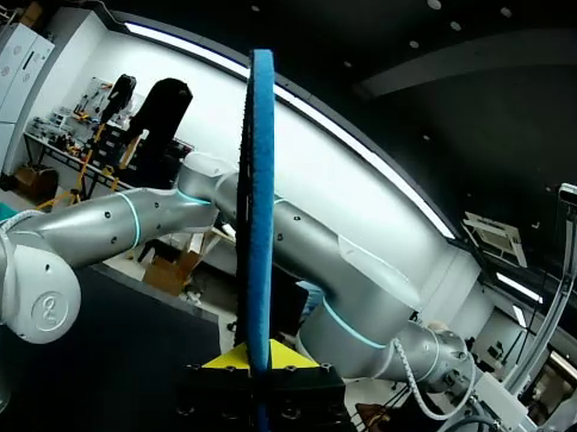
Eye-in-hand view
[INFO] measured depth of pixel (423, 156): 3.5m
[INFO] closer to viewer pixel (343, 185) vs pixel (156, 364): Pixel (156, 364)
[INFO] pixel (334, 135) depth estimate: 3.4m
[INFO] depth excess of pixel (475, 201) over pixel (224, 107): 0.9m
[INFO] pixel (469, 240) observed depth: 4.0m
